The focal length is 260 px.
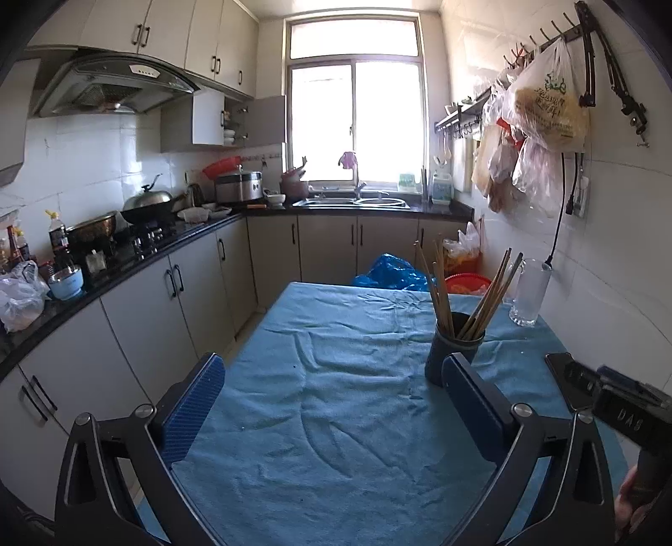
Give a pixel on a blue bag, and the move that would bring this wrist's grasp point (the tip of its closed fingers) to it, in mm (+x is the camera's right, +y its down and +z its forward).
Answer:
[390, 272], offset (228, -64, 895)

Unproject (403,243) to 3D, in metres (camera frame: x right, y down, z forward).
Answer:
(0.424, -0.224, 1.528)

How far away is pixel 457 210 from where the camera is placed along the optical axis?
60.95 inches

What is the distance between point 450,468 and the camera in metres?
0.24

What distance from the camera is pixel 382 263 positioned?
1077 millimetres

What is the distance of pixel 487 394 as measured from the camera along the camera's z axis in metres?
0.07

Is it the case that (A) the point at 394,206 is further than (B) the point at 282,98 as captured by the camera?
No

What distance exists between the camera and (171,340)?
97.0cm

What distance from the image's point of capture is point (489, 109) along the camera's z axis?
69.1cm

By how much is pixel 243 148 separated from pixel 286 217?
93.5 cm

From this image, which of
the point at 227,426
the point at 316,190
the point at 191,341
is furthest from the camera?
the point at 316,190

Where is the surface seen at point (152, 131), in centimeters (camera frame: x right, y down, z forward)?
(-117.4, -95.8, 114.9)

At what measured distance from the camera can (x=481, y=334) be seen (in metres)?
0.35

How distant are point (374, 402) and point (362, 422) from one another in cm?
4.1

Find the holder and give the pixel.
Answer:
(451, 350)

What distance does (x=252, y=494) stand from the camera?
0.689 ft

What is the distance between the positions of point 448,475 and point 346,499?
12.8 centimetres

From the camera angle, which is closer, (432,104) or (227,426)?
(227,426)

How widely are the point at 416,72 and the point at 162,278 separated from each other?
2.31 metres
